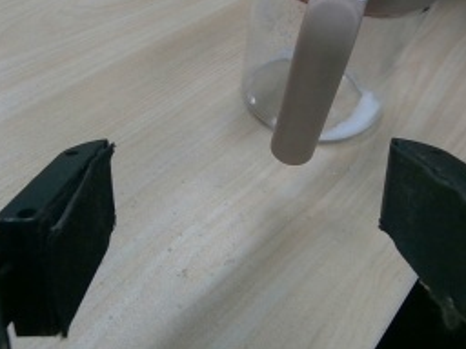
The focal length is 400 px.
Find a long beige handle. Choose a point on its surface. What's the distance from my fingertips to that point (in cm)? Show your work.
Where the fingertips would meet: at (252, 161), depth ≈ 11.4 cm
Long beige handle: at (335, 11), depth ≈ 12.2 cm
Forward = object depth - fingertip depth = 12.2 - 11.4 = 0.8 cm
Right of the fingertips ≈ 2.7 cm
Down from the fingertips ≈ -4.6 cm
Total distance = √(forward² + right² + down²) = √(0.8² + 2.7² + (-4.6)²) = 5.4 cm
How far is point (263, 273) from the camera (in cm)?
15.4
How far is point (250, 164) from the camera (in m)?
0.190
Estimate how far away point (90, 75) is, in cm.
22.4
